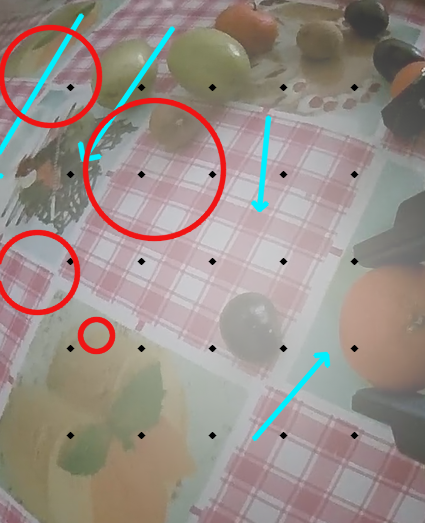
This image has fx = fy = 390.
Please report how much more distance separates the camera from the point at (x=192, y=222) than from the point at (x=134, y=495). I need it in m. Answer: 0.040 meters
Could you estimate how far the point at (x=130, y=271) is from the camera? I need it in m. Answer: 0.184 meters
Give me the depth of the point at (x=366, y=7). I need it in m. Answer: 0.189 meters
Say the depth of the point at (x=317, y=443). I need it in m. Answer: 0.131 meters
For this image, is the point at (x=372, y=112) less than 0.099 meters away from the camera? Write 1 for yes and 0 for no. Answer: 0
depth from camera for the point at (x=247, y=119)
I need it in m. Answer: 0.199 meters
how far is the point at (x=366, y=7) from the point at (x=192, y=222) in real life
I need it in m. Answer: 0.173 meters
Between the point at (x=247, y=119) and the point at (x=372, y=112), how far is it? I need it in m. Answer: 0.066 meters
